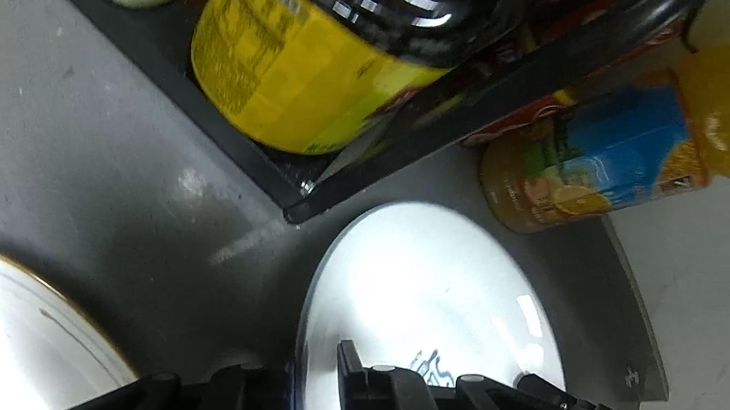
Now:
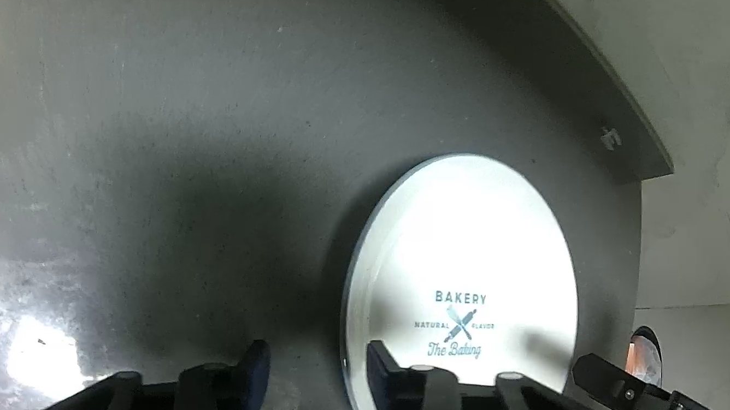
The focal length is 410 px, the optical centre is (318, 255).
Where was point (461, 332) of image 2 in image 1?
out of view
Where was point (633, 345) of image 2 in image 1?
out of view
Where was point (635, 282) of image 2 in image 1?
out of view
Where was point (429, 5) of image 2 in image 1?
[562, 293]
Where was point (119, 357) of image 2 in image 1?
out of view
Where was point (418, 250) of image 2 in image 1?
out of view
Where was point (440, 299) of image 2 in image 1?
out of view
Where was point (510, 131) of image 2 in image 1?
[578, 394]
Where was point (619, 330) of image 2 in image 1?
out of view
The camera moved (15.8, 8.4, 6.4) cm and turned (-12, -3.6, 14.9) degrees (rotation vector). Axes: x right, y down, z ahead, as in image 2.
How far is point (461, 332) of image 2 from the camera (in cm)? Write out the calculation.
In image 1: out of view, so can't triangulate
Estimated depth ≈ 21.3 cm
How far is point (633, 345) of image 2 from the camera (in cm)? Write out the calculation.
In image 1: out of view, so can't triangulate
Estimated depth ≈ 55.4 cm
